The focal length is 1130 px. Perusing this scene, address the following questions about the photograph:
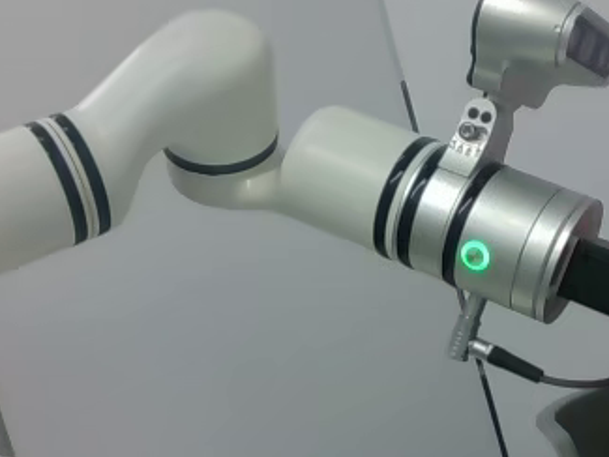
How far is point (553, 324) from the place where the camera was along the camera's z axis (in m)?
0.938

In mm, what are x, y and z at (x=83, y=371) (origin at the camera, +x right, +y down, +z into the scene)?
(-180, 117, 922)

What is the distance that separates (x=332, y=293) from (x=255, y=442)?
0.461 ft

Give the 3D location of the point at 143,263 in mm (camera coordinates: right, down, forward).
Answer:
(-130, 28, 918)

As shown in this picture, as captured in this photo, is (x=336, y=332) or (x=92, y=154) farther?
(x=336, y=332)

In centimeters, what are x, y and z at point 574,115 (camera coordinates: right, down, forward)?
(21.3, -8.9, 90.1)

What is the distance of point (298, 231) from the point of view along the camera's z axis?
3.030ft

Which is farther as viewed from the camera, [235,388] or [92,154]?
[235,388]

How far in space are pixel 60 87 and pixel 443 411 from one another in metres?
0.409

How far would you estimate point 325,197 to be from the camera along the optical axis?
54.0 cm

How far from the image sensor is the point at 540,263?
49.4cm

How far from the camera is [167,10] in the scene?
921mm

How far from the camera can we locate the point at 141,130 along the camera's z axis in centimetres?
51.1

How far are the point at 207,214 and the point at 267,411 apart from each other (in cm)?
17.0

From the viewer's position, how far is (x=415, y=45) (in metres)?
0.912

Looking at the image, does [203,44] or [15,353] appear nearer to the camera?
[203,44]

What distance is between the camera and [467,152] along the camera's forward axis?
0.518 meters

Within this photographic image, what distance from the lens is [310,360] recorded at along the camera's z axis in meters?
0.933

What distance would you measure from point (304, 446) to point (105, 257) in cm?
22.6

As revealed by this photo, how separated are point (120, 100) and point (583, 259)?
216 mm

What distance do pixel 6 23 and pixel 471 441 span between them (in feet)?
1.665
